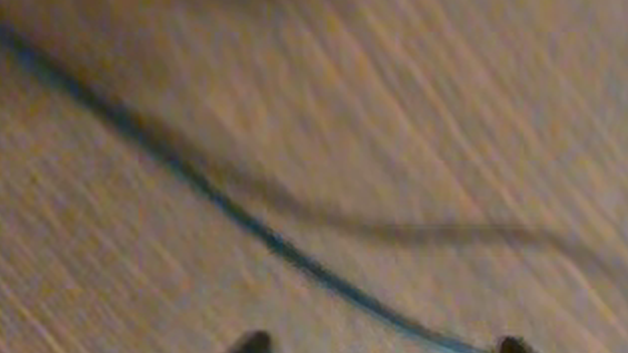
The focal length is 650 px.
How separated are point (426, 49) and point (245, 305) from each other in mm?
78

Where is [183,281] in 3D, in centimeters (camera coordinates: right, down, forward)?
(-2.7, 2.2, 14.5)

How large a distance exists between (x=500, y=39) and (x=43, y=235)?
4.81 inches

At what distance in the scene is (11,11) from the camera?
13.6cm

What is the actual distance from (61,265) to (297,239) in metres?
0.049

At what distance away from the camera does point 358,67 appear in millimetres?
161

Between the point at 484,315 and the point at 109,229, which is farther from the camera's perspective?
the point at 484,315

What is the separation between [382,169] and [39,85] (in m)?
0.078

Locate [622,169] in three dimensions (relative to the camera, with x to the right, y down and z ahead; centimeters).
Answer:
(9.4, -0.2, 18.8)

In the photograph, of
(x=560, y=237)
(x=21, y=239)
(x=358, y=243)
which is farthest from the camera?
(x=560, y=237)

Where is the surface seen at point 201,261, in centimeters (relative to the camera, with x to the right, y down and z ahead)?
(-2.4, 1.8, 14.7)

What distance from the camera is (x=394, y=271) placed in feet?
0.530

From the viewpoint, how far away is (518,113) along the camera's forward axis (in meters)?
0.176

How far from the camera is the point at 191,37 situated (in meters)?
0.148

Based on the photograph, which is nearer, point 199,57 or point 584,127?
point 199,57

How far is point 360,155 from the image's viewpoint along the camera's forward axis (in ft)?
0.525

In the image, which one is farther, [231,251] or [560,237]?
[560,237]

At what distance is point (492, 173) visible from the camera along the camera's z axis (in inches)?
6.79

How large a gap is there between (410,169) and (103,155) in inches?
2.82

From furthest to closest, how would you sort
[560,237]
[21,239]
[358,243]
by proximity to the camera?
[560,237]
[358,243]
[21,239]

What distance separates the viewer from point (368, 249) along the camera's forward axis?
0.524 ft

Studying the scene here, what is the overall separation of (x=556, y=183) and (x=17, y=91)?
13.6cm

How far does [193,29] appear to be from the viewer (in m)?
0.148
